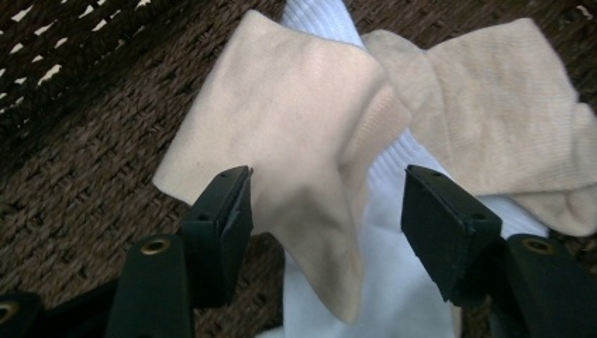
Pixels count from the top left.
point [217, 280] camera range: 6.9 centimetres
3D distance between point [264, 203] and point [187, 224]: 4.0 centimetres
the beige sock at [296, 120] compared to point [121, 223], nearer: the beige sock at [296, 120]
